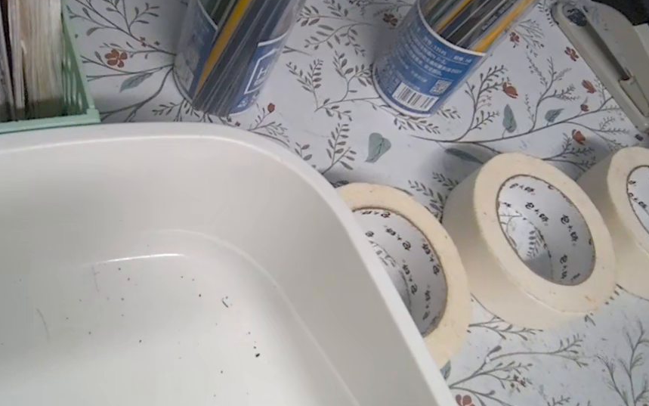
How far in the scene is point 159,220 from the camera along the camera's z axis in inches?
10.77

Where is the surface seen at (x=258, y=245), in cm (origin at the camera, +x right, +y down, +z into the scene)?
(-4.1, 2.4, 29.6)

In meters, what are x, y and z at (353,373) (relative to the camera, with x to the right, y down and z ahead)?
(0.012, 0.081, 0.264)

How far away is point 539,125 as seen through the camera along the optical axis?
50.4 centimetres

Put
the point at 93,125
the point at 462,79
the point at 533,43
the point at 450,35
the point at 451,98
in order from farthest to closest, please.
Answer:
the point at 533,43 → the point at 451,98 → the point at 462,79 → the point at 450,35 → the point at 93,125

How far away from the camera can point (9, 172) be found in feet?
0.643

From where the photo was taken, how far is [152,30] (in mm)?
367

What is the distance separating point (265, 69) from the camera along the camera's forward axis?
337 millimetres

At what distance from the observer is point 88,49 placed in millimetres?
335

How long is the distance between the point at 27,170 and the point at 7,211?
0.089 ft

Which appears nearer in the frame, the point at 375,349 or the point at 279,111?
the point at 375,349

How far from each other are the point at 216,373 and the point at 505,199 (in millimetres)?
265

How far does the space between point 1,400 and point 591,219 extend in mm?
405

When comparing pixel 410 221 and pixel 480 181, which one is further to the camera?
pixel 480 181

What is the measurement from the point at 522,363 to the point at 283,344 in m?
0.171

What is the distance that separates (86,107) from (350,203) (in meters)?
0.169

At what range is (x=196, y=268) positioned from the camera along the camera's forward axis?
0.973ft

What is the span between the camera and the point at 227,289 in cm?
30.0

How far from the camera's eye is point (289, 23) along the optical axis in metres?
0.312

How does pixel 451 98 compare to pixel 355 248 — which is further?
pixel 451 98

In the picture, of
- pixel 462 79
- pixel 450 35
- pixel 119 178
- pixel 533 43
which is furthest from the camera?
pixel 533 43

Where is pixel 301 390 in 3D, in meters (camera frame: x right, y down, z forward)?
(-0.015, 0.101, 0.292)

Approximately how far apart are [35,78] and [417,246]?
24.9 centimetres
